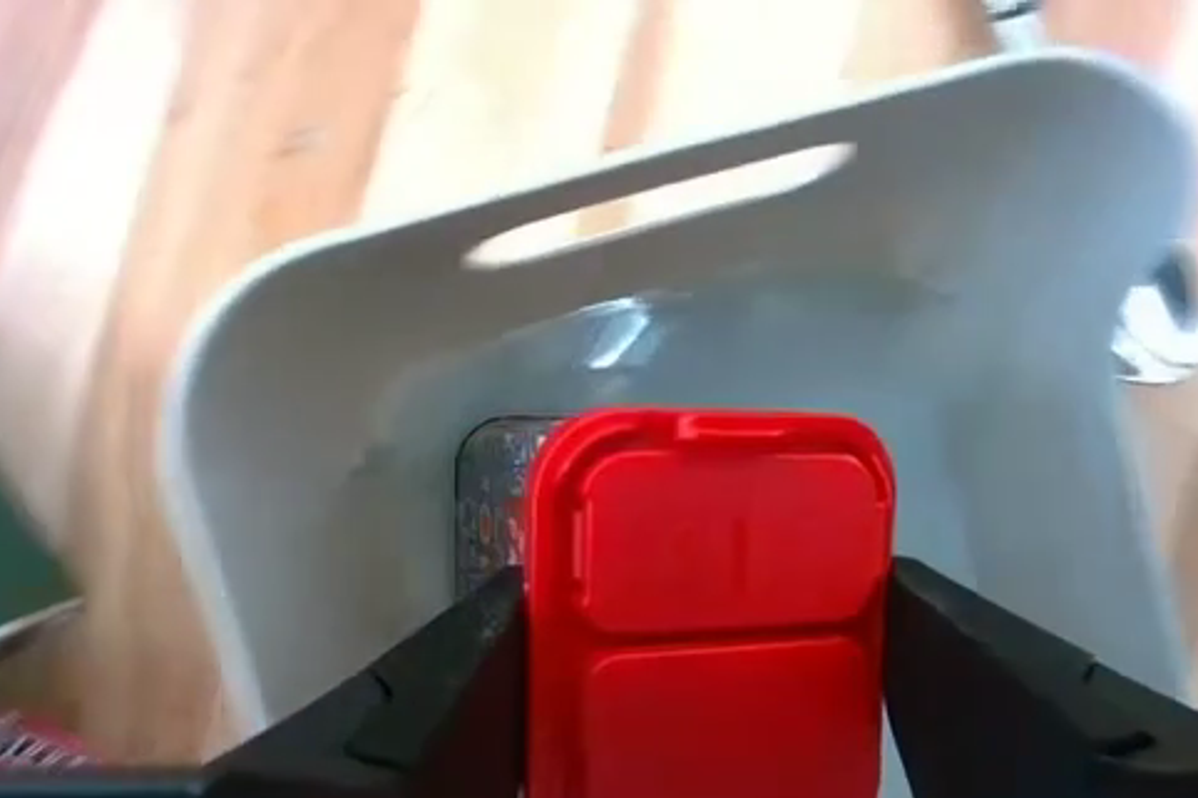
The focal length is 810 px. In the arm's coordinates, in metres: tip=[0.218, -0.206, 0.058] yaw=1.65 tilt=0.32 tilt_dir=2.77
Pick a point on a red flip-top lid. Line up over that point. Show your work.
Red flip-top lid: pixel (709, 513)
Spot straight below the gripper: (700, 595)
Offset right in the picture ~ -0.003 m
Offset up in the picture ~ 0.013 m
Picture right, in the arm's axes = (cos(yaw), sin(yaw)) = (cos(1.65), sin(1.65)) = (-0.079, 0.997)
Picture up, in the arm's axes = (-sin(yaw), cos(yaw)) = (-0.997, -0.079)
Move = offset right * picture right + offset up * picture up = -0.003 * (-0.079, 0.997) + 0.013 * (-0.997, -0.079) = (-0.013, -0.004) m
New position = tip + move = (0.218, -0.206) + (-0.013, -0.004) = (0.205, -0.210) m
Distance to move = sqrt((-0.013)**2 + (-0.004)**2) = 0.014 m
Lined up already (within 0.02 m)? 0.014 < 0.02, so yes
